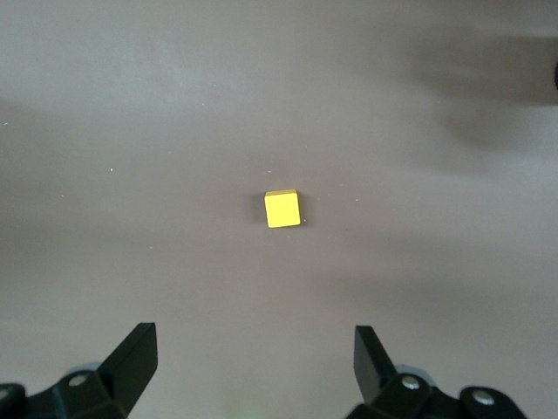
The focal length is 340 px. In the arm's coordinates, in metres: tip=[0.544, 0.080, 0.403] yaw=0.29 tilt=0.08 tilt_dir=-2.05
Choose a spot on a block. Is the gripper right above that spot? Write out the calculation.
Block: at (283, 209)
Spot straight below the gripper: (284, 210)
Error right in the picture ≈ -0.001 m
Error up in the picture ≈ 0.001 m
Picture right, in the arm's axes = (cos(yaw), sin(yaw)) = (cos(0.29), sin(0.29)) = (0.958, 0.286)
Picture up, in the arm's axes = (-sin(yaw), cos(yaw)) = (-0.286, 0.958)
Move = error right * picture right + error up * picture up = -0.001 * (0.958, 0.286) + 0.001 * (-0.286, 0.958) = (-0.001, 0.001) m
Goal = tip + move = (0.544, 0.080) + (-0.001, 0.001) = (0.543, 0.081) m
Distance to move = sqrt((-0.001)^2 + 0.001^2) = 0.001 m
Lined up (within 0.02 m)? 0.001 < 0.02, so yes
